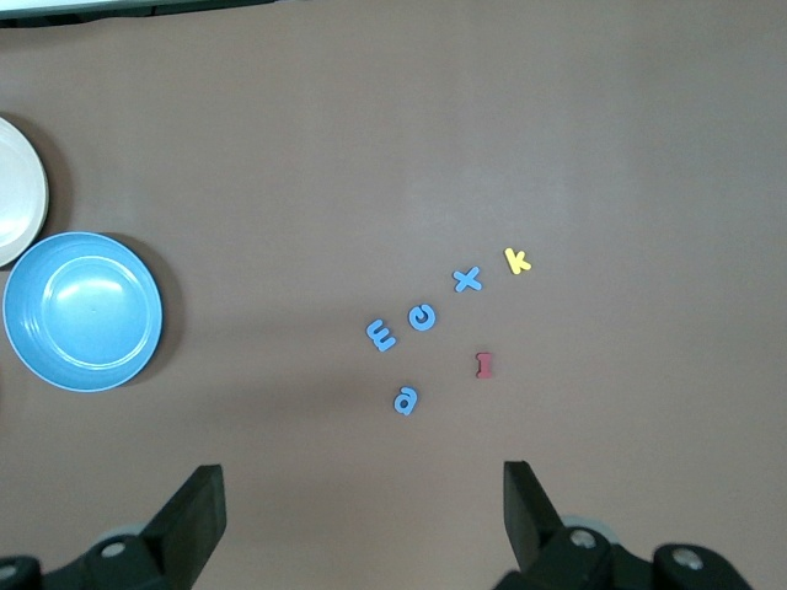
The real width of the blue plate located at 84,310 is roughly 198 millimeters.
